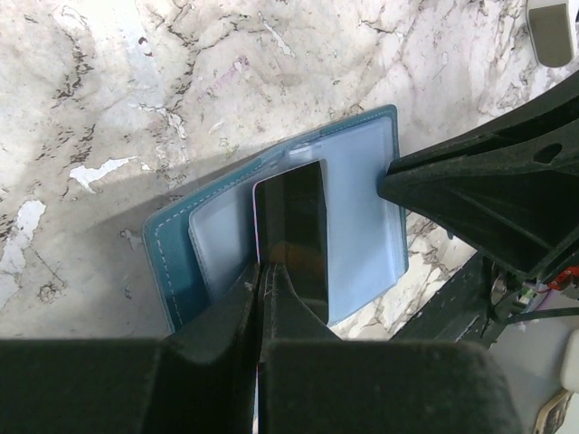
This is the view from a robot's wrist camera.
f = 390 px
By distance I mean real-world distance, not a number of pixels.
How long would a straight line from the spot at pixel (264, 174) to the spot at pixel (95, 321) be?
approximately 80 mm
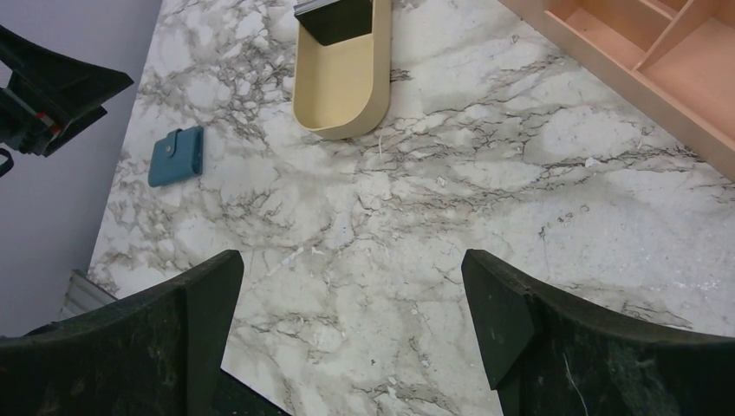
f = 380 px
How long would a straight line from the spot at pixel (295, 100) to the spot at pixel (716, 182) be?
approximately 367 mm
